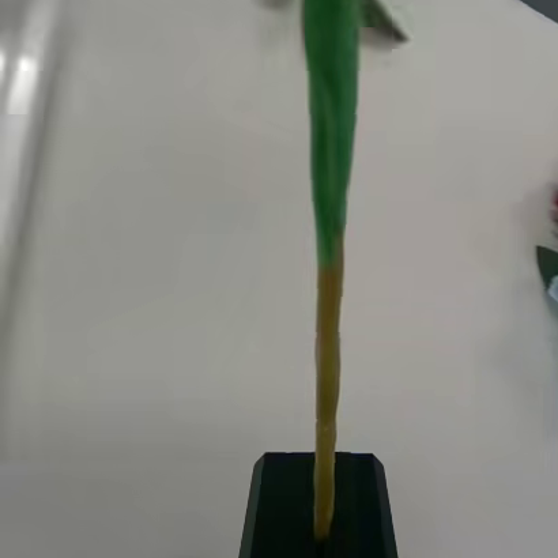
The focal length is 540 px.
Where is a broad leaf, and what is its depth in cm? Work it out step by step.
Location: (550, 266)
Edge pixels: (536, 255), (557, 274)
Apparent size = sqrt((557 - 536)**2 + (274 - 255)**2) = 28 px
Real size ~ 2.7 cm
Distance from the camera = focal length * real size / apparent size = 540 * 2.7 / 28 = 52.1 cm
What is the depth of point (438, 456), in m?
0.408
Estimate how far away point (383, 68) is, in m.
0.473
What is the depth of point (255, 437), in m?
0.337
